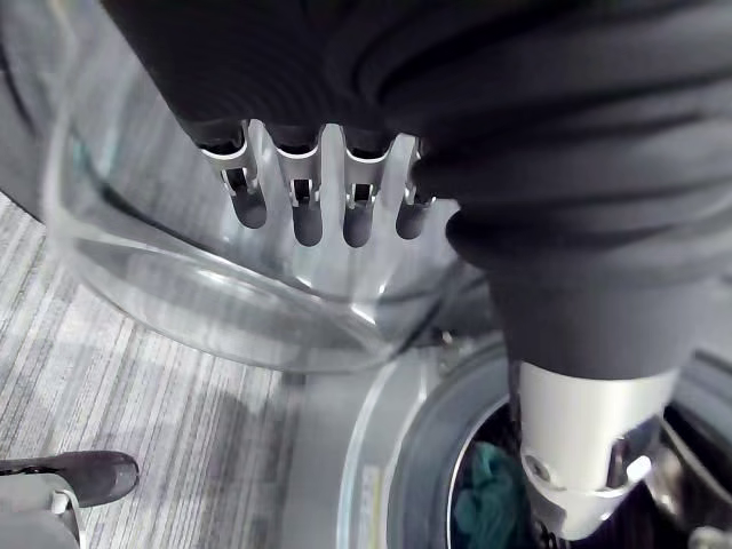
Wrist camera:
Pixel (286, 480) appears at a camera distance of 56.7 centimetres.
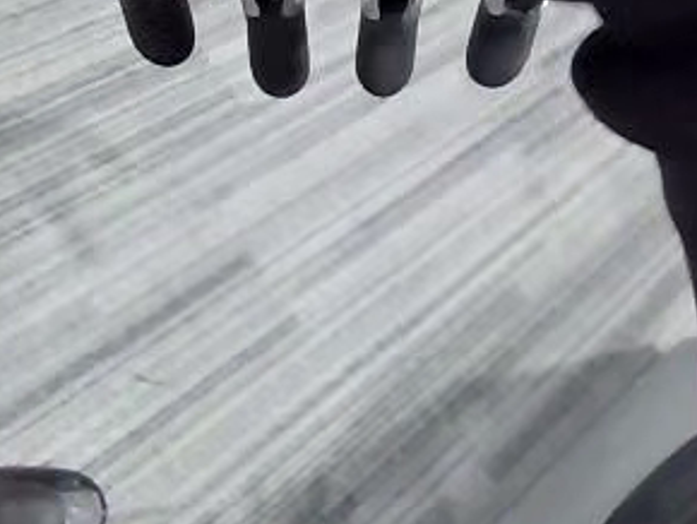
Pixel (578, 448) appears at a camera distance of 70.2 centimetres.
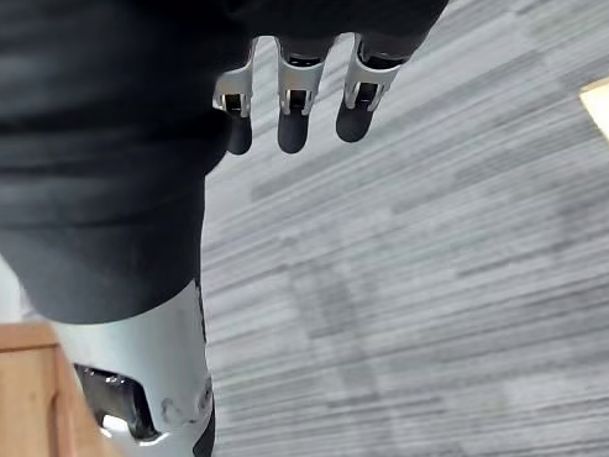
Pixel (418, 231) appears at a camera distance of 57.2 centimetres.
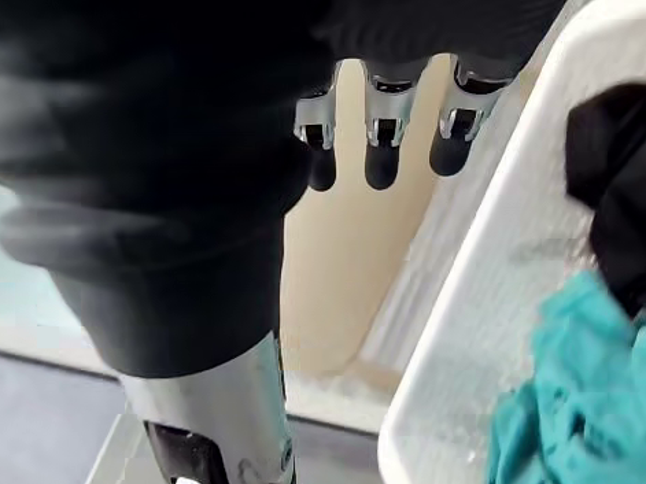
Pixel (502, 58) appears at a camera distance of 8.8 centimetres.
